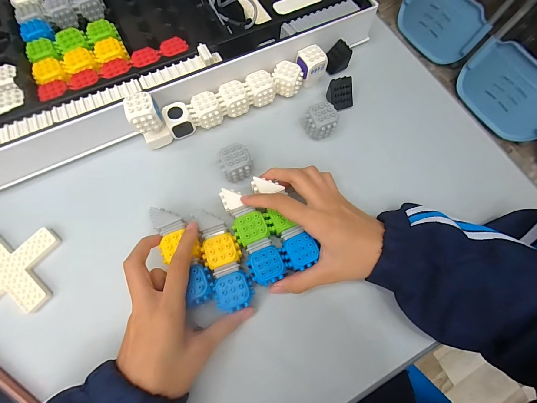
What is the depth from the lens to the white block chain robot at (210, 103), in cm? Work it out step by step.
Opposite edges: (128, 120), (327, 66)
True size parallel to the image plane ≈ 25.2 cm
Size in the image = sqrt((327 - 128)^2 + (120 - 66)^2) = 206 px
Focal length ≈ 270 px
Depth = focal length * true size / size in the image = 270 * 25.2 / 206 = 33.0 cm
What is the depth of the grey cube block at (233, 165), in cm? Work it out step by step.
Opposite edges: (235, 143), (235, 183)
True size parallel to the image plane ≈ 4.7 cm
Size in the image = 183 - 143 = 40 px
Depth = focal length * true size / size in the image = 270 * 4.7 / 40 = 31.7 cm
